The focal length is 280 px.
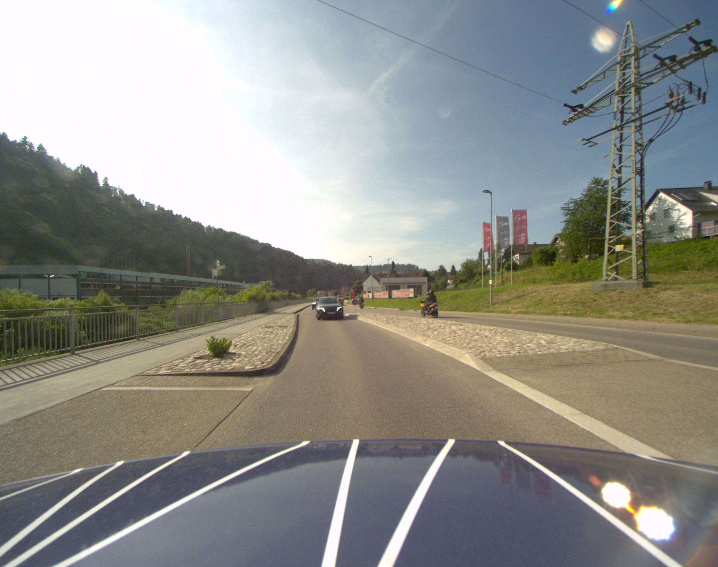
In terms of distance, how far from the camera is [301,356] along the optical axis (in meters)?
8.08

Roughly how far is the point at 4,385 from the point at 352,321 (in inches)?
584

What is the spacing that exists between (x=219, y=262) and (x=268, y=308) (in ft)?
42.8

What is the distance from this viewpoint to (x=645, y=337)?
8683mm

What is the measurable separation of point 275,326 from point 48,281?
8018cm

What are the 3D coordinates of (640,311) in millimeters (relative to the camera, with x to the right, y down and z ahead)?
(11810, 1211, 11903)

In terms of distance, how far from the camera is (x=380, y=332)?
1200 centimetres

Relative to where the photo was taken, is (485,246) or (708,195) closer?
(485,246)

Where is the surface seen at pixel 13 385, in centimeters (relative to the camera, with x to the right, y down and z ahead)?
(-650, 193, 514)

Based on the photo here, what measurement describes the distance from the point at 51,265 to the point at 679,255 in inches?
4234

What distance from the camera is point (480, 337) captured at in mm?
8483

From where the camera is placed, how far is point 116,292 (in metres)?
73.2

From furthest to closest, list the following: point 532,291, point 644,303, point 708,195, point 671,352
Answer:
point 708,195 → point 532,291 → point 644,303 → point 671,352

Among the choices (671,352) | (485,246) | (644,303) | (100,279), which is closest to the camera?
(671,352)

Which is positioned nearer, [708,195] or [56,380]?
[56,380]

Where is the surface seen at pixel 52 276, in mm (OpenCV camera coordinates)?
(-68734, -1357, 62750)

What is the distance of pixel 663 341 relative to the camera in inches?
309

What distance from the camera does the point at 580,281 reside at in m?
19.9

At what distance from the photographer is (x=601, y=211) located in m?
46.6

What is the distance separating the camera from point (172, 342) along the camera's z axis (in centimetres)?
1010

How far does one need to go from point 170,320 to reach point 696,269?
42.7 meters

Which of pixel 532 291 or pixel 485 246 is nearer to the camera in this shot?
pixel 532 291

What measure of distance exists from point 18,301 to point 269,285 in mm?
23706
